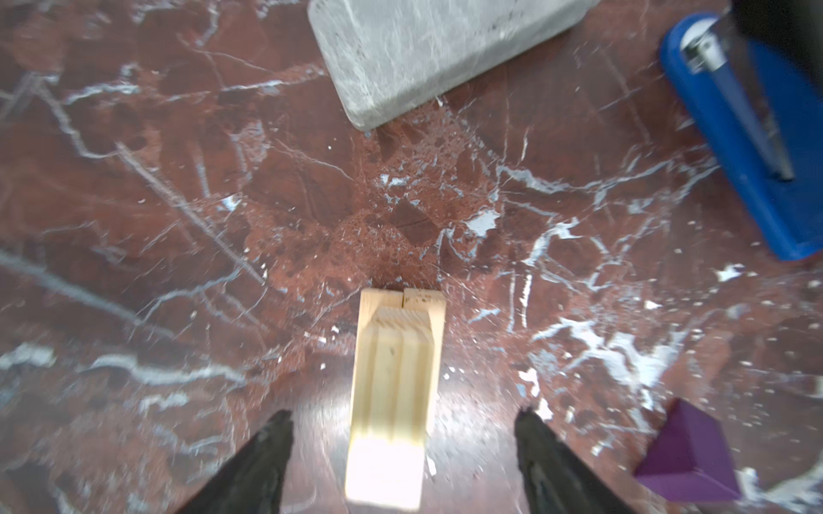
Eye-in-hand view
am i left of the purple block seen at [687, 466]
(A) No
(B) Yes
B
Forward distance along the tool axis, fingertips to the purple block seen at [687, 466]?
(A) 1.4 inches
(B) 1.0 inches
A
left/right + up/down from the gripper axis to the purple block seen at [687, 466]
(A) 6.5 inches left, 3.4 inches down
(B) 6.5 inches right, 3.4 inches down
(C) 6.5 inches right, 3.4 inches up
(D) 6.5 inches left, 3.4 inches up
B
